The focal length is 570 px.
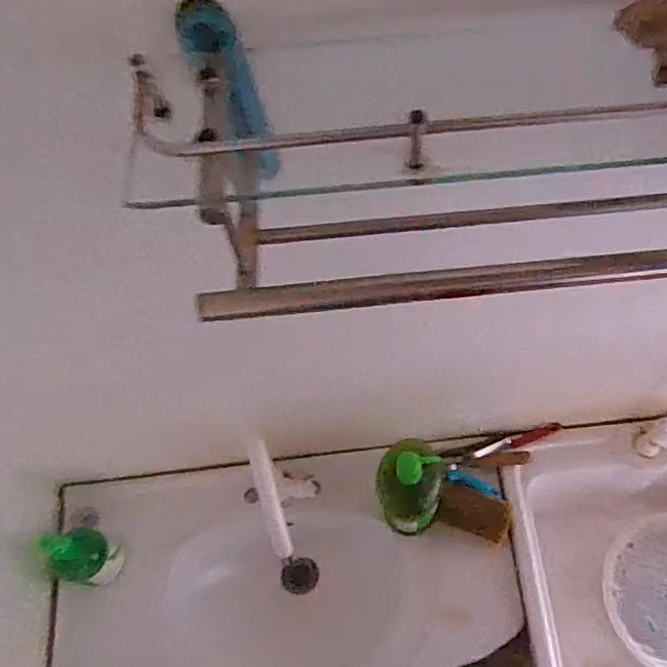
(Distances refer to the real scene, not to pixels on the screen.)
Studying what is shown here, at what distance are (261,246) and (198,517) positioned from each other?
0.71 meters

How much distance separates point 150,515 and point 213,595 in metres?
0.17

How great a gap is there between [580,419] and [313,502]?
0.49 metres

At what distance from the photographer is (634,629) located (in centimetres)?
90.4

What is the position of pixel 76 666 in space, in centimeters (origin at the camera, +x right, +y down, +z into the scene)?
(-38.4, 50.5, 86.7)

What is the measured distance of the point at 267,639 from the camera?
3.008ft

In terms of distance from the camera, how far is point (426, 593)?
0.89 metres

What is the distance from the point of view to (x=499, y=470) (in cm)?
93.9

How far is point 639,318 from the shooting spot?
878 mm

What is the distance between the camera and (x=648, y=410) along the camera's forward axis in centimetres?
89.2

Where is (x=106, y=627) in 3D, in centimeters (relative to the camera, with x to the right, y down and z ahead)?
(-35.2, 46.3, 90.0)

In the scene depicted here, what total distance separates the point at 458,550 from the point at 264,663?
364mm

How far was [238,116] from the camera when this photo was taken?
38.8 centimetres

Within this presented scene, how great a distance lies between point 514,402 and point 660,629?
469mm

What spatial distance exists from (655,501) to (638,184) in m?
0.72

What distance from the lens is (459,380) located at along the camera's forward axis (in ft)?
3.37

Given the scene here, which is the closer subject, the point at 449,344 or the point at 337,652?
the point at 337,652

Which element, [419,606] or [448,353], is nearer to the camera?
[419,606]

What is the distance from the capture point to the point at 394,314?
3.343 feet

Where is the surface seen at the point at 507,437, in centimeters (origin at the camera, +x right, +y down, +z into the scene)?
(30.1, 18.1, 94.8)

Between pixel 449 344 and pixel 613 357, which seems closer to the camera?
pixel 613 357
